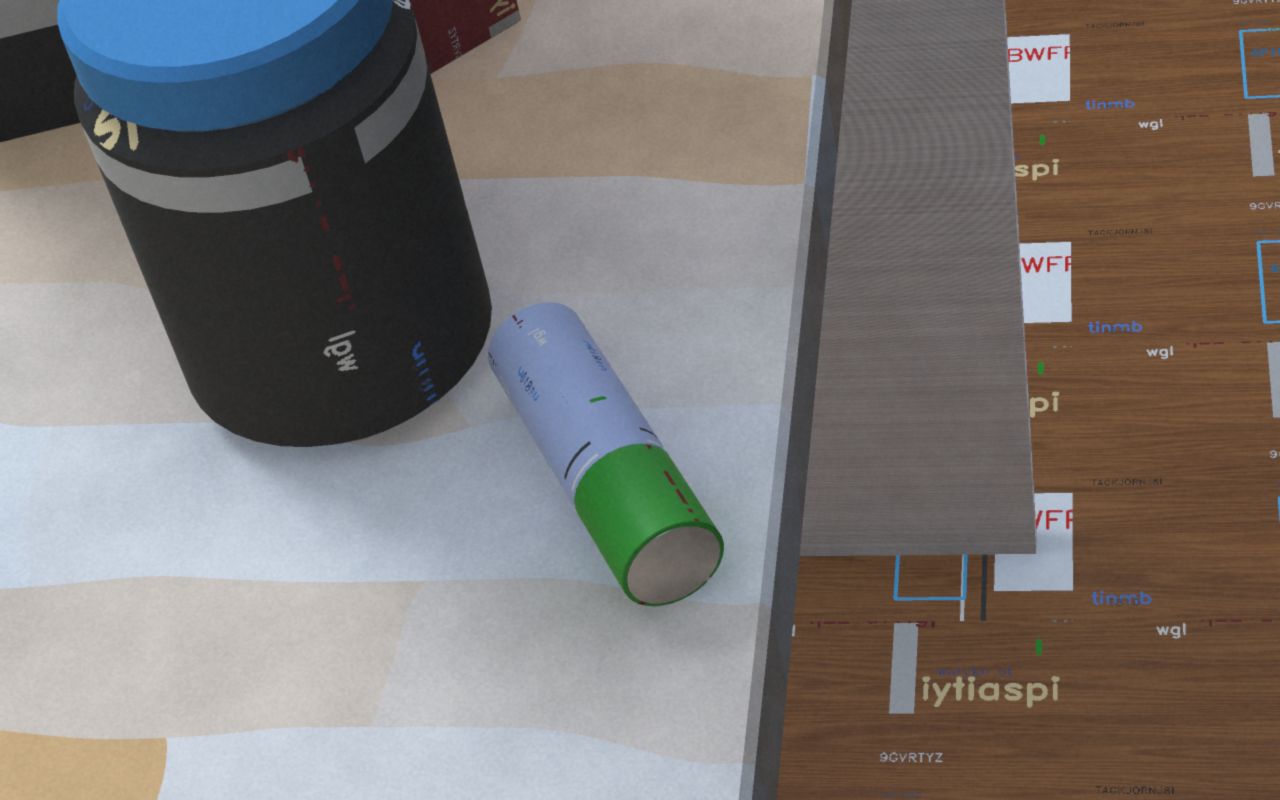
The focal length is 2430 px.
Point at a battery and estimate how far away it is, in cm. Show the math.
Location: (605, 456)
Opposite edges: (558, 480), (649, 426)
Size in the image = sqrt((649 - 558)^2 + (480 - 426)^2) = 106 px
True size ≈ 2.0 cm
Distance = focal length * true size / size in the image = 2430 * 2.0 / 106 = 45.8 cm
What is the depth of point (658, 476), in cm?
45.6
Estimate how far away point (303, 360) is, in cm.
47.8
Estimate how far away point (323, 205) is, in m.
0.45
